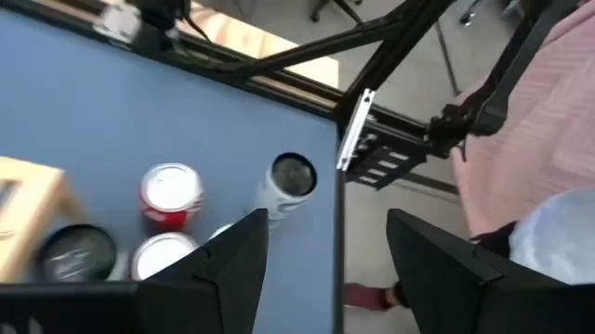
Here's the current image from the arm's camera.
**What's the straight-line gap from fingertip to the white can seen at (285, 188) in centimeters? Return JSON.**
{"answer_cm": 21.5}

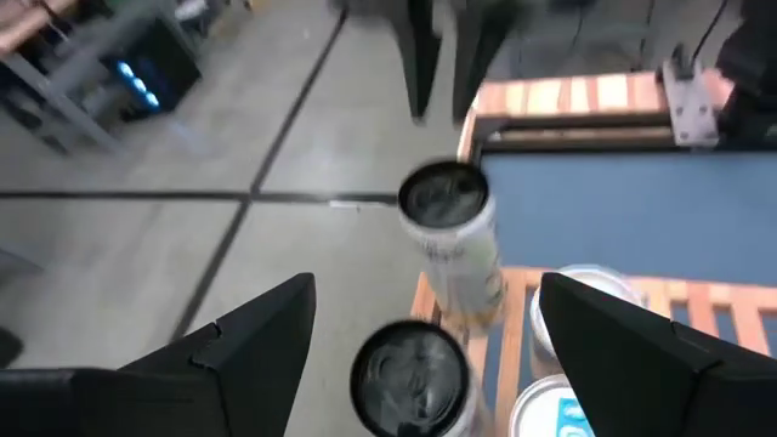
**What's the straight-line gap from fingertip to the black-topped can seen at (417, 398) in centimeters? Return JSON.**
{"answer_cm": 7.7}

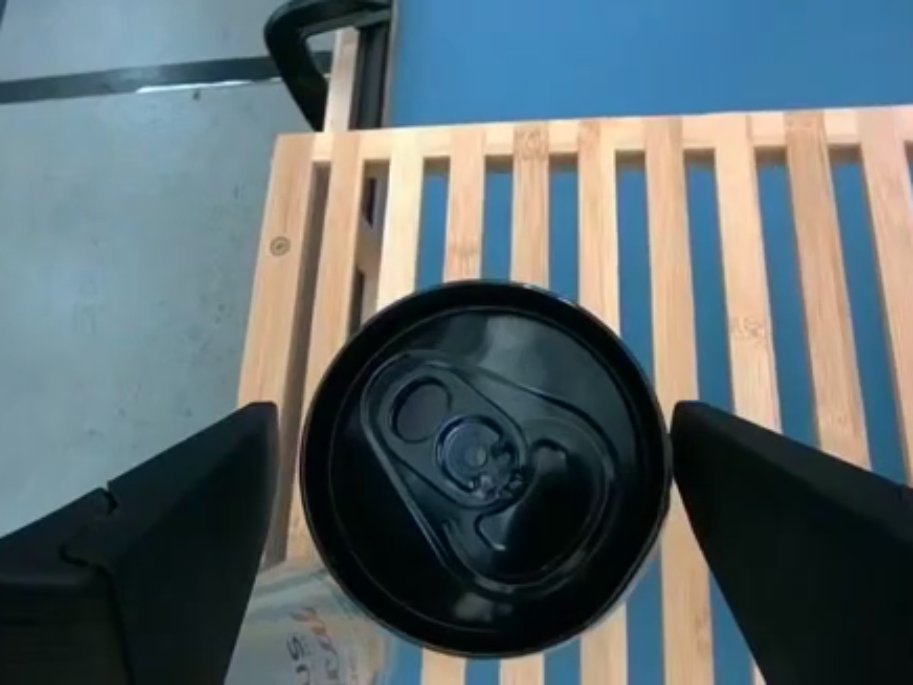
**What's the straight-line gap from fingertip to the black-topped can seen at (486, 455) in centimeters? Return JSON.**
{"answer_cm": 0.5}

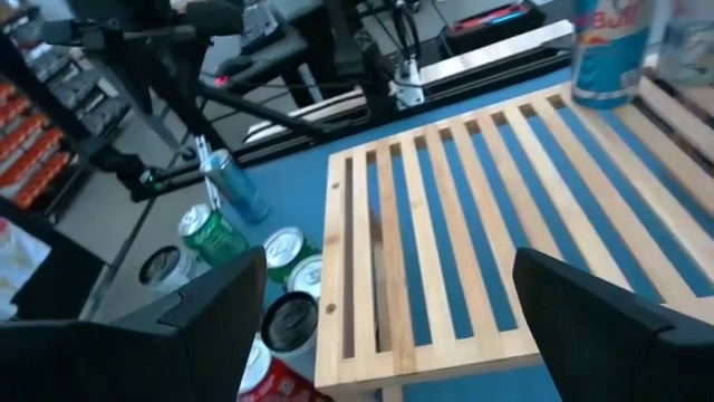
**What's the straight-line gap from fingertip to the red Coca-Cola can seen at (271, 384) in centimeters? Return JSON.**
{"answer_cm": 26.0}

